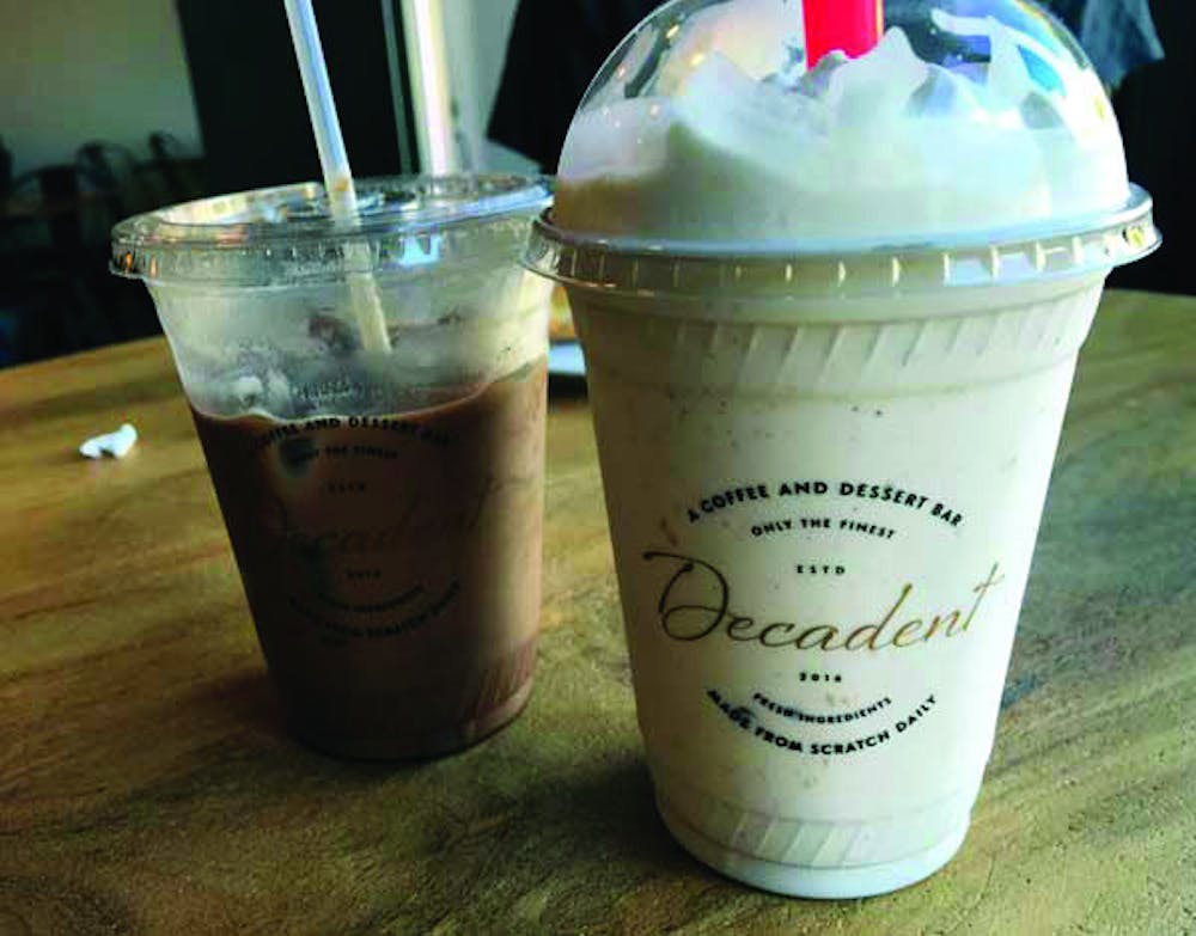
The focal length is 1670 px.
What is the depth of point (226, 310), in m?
0.37
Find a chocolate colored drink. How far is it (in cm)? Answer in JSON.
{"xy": [391, 563], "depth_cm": 36.6}
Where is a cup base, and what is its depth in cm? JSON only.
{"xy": [812, 875], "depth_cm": 32.7}
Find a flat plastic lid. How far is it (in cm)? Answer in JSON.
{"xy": [323, 239], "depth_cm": 34.6}
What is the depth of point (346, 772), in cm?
37.3
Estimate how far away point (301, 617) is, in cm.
37.5
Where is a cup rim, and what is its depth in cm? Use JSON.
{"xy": [847, 261], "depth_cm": 27.9}
